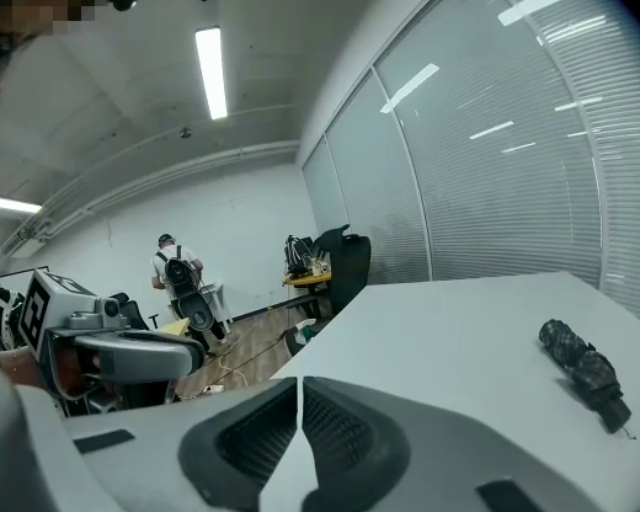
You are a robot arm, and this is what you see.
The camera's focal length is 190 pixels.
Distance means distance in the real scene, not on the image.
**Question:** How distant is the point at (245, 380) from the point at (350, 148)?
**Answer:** 2.39 metres

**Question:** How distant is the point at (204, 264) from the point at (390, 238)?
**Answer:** 2.63 metres

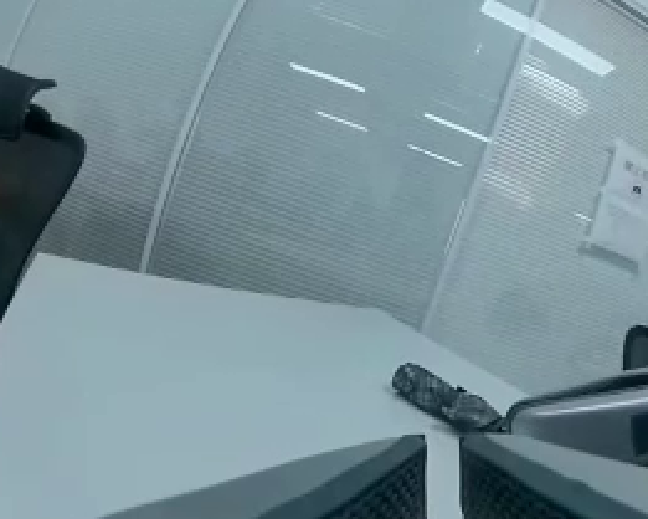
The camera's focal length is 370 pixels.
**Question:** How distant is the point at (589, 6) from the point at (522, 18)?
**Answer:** 0.34 metres

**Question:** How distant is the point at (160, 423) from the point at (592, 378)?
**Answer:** 1.59 metres

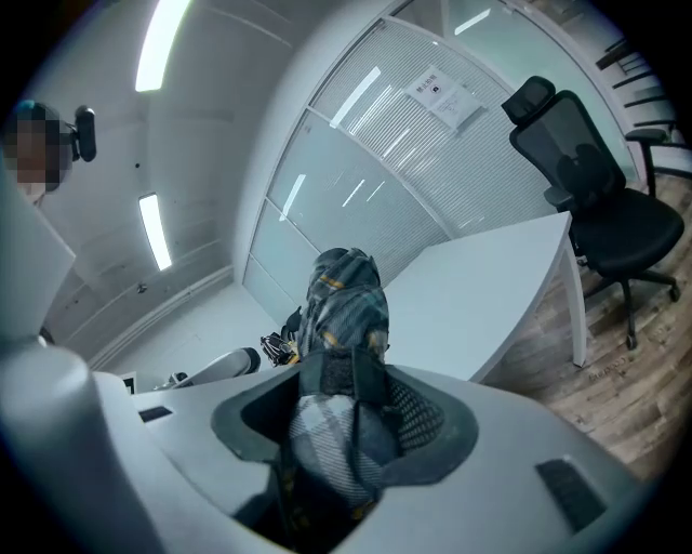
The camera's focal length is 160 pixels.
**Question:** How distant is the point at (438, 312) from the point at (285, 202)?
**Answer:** 1.74 metres

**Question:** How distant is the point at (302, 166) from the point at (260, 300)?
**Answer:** 2.41 metres

